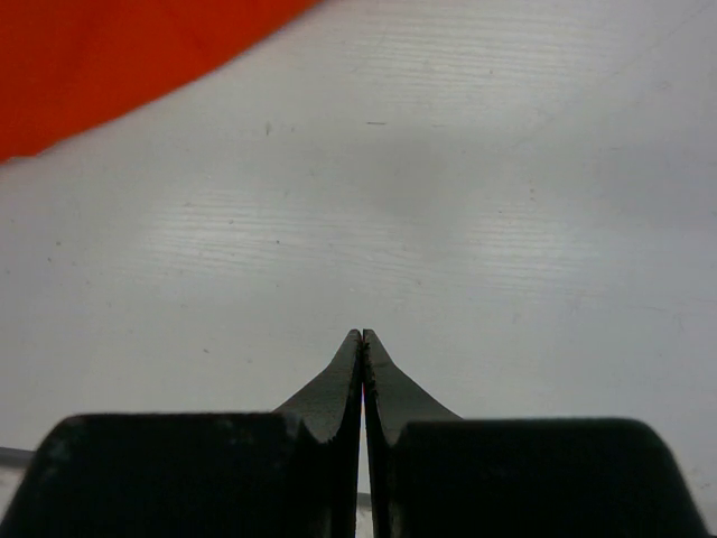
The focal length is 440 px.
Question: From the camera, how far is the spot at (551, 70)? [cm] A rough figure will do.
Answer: 22 centimeters from the camera.

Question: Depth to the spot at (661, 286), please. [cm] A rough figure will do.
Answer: Close to 26 centimeters.

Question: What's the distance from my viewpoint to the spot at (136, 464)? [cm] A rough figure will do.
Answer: Estimated at 3 centimeters.

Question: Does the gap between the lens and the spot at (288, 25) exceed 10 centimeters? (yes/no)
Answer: yes

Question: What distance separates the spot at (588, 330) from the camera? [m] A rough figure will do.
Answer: That's 0.27 meters.

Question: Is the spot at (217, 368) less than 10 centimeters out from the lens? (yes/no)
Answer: no

